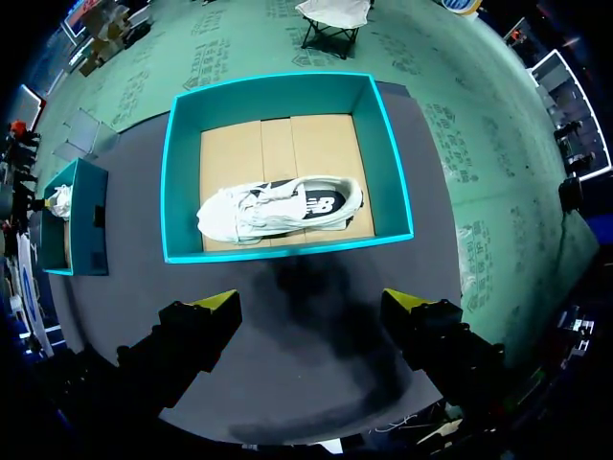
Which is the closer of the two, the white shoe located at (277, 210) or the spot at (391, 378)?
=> white shoe located at (277, 210)
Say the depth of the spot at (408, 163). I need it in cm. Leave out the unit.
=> 43.6
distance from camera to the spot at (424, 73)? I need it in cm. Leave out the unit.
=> 146.7
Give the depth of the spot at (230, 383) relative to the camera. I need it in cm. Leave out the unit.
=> 33.9
